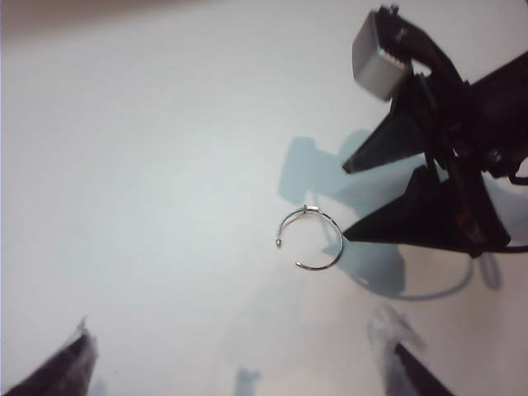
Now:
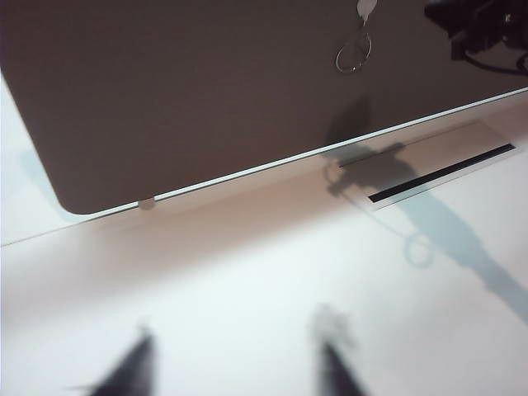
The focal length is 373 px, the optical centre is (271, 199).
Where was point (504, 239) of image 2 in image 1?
[432, 12]
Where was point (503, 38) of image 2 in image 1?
moved
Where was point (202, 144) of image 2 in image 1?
out of view
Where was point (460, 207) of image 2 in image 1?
out of view
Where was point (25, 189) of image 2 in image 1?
out of view
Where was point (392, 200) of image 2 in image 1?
out of view
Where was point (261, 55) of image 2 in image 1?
out of view
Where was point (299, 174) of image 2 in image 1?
out of view
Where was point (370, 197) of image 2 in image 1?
out of view
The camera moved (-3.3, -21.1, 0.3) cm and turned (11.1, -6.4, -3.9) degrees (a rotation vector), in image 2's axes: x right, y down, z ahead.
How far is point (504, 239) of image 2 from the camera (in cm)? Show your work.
In image 1: (432, 12)
Lens distortion: small
With the camera's turn undone = (432, 12) rotated by (-11.1, 6.4, 3.9) degrees = (480, 100)
Parallax in y = 100 − 239 = -139 px
Pixels from centre = 100 − 199 = -99 px
Depth = (focal length × move down − pixels from centre × move ahead) ÷ parallax = (373 × (-21.1) − (-99) × 0.3) ÷ (-139) = (-7870.3 − (-29.7)) ÷ (-139) = -7840.6 ÷ (-139) = 56.4 cm
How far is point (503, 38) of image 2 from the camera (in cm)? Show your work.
In image 1: it moved, so can't triangulate
Depth ≈ 34.4 cm
